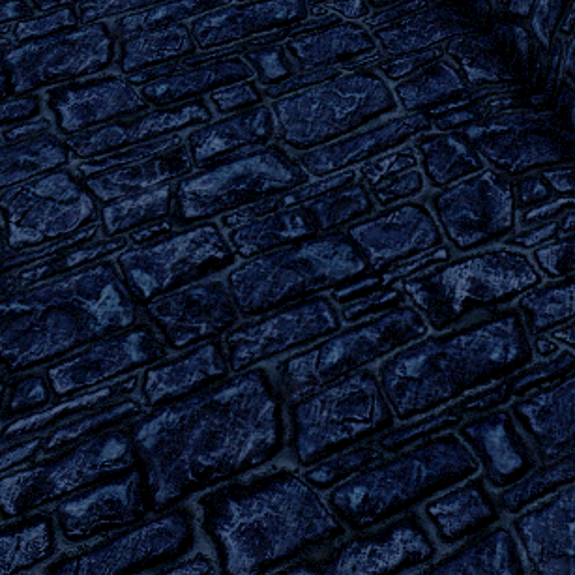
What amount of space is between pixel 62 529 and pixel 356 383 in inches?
69.5

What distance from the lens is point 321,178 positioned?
4.44 metres

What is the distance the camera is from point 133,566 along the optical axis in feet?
10.1

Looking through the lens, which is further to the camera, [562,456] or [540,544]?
[562,456]

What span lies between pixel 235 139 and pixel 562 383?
9.52 ft

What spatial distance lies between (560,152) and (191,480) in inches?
133

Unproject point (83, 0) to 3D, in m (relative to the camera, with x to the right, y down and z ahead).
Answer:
(-1.61, -2.28, 5.84)

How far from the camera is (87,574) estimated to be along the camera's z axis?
10.1ft

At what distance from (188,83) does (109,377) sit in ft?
8.23

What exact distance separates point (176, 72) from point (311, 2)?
4.33 ft

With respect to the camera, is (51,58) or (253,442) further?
(51,58)

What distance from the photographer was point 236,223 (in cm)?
429

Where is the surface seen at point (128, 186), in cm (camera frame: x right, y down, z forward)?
(-105, -65, 459)

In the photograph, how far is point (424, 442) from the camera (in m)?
3.22

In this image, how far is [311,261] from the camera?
13.3 feet

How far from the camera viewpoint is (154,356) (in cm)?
378

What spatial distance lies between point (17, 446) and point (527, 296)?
3140 millimetres

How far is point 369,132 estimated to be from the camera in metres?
4.65

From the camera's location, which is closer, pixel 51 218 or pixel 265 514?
pixel 265 514

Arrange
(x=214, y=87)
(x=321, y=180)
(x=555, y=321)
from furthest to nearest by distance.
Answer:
(x=214, y=87) → (x=321, y=180) → (x=555, y=321)

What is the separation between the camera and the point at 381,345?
3619 mm

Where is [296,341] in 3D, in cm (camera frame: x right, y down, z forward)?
(7, 35, 371)

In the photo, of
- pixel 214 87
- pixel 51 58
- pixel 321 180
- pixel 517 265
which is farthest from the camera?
pixel 51 58
